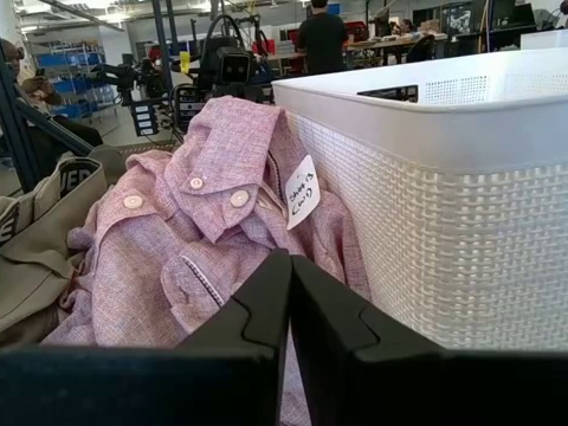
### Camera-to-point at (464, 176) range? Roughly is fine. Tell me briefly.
Estimated at 0.15 metres.

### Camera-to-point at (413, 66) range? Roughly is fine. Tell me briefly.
Estimated at 0.49 metres.

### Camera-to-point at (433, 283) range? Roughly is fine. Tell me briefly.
Estimated at 0.18 metres.

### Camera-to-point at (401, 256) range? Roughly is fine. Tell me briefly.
Estimated at 0.19 metres.

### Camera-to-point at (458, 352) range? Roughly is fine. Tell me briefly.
Estimated at 0.04 metres.

